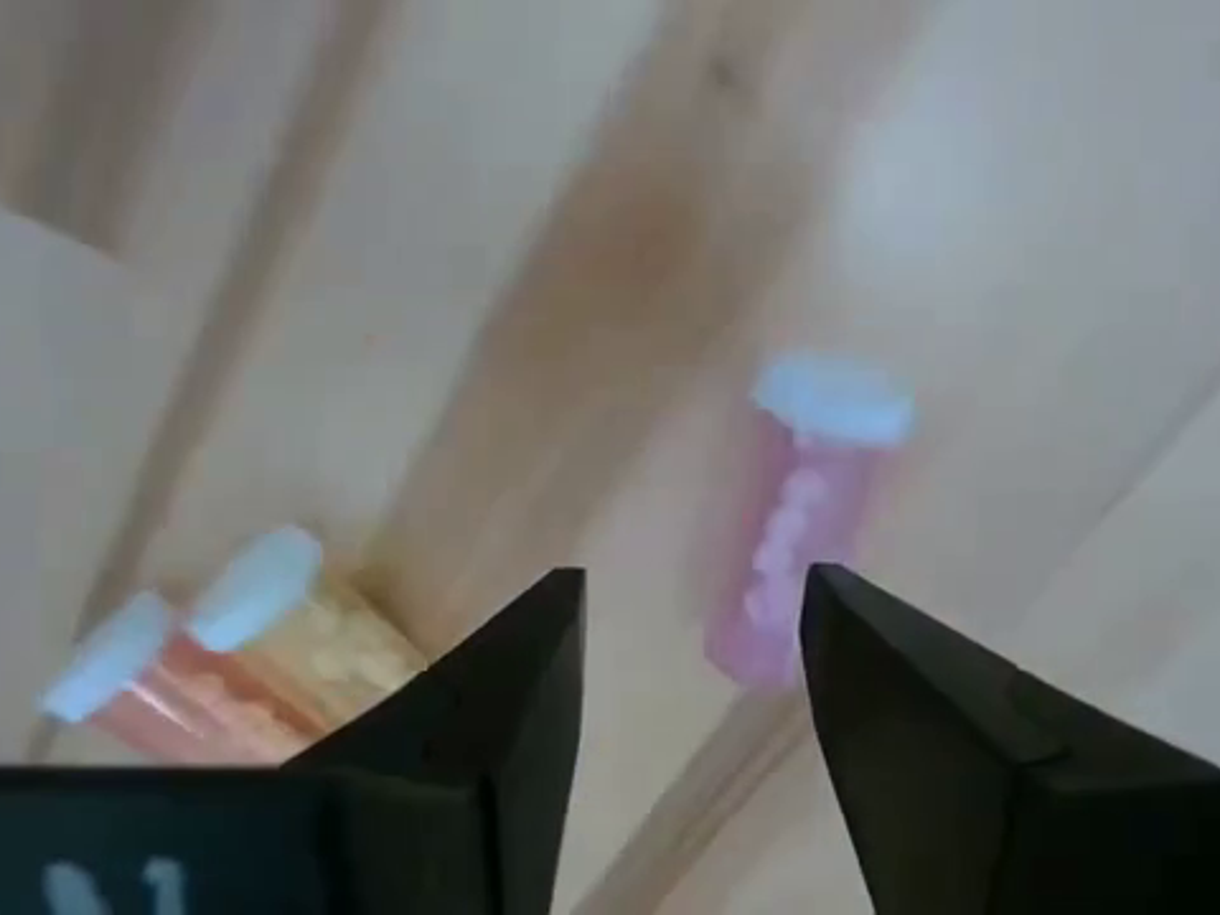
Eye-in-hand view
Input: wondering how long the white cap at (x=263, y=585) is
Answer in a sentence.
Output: I make the white cap at (x=263, y=585) about 2.9 centimeters.
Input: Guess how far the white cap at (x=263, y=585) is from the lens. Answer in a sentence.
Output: It's roughly 15.8 centimeters from the lens.
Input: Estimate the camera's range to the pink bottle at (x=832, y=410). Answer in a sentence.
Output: That's 16.2 centimeters.
